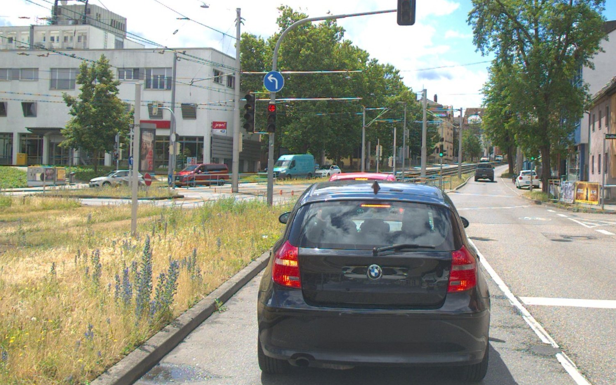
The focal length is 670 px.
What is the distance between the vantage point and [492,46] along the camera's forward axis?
39636 millimetres

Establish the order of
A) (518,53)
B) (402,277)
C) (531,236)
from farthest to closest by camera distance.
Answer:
(518,53)
(531,236)
(402,277)

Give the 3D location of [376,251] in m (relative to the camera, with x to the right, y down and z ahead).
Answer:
(0.43, 0.35, 4.17)

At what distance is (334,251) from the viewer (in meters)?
4.43

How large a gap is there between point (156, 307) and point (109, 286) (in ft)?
5.56

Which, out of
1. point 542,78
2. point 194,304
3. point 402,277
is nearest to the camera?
point 402,277

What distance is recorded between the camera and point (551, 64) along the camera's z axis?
126ft

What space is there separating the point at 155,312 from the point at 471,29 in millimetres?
34887

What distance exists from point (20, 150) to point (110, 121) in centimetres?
2020

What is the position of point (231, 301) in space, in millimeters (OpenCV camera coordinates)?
(-868, 1184, 7734)

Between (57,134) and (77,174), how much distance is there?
12205mm

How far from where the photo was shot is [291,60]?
244 feet

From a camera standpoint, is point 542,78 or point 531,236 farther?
point 542,78

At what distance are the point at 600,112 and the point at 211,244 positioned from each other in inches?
1430

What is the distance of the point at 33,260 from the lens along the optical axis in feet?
33.7

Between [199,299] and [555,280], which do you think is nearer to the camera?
[199,299]

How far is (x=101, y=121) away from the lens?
6085cm

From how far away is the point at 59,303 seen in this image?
6506 millimetres

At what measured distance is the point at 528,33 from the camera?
3797 centimetres

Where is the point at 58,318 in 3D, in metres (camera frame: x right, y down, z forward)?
(-2.15, 1.03, 5.93)

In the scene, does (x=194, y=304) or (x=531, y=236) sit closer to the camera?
(x=194, y=304)

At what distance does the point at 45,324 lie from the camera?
18.6 ft

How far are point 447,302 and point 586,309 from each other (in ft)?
13.0
